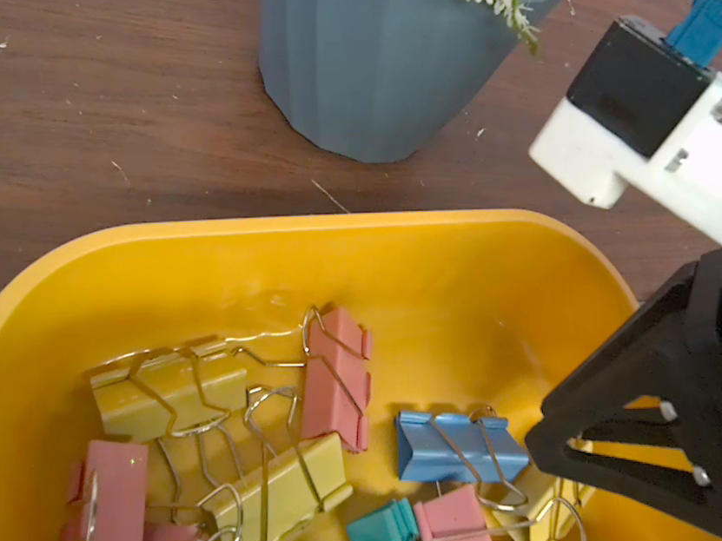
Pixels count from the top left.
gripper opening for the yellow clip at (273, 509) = 2.5 cm.
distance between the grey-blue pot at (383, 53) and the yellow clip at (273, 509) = 17.0 cm.
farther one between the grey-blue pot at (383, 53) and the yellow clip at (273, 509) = The grey-blue pot.
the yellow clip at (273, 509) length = 4.8 cm.
